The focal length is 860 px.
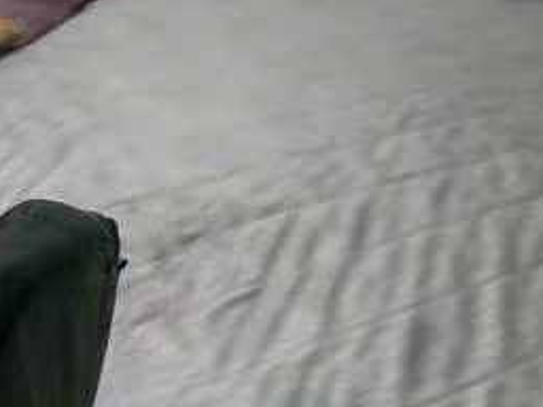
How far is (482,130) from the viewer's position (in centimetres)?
98.6

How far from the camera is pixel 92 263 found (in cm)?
9.4

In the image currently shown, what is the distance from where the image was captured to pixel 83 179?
0.899 meters

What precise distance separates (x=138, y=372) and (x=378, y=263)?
23.2 centimetres

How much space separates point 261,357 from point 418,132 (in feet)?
1.365

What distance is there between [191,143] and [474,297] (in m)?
0.382

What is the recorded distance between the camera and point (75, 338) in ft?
0.295

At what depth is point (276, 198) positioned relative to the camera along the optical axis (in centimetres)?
85.9

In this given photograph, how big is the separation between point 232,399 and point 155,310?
122 mm

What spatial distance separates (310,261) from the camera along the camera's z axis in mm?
766

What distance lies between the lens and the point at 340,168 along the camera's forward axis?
0.909 m

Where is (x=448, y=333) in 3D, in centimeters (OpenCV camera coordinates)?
(14.0, 10.3, 68.1)

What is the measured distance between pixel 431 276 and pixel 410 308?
0.164 feet

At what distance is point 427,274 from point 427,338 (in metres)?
0.085

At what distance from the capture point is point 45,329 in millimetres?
80

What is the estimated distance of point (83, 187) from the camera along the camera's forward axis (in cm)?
88.1

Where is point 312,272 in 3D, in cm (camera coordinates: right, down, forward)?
(3.7, 5.9, 75.3)

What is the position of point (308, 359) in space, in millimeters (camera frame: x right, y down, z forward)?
(29, 117, 656)
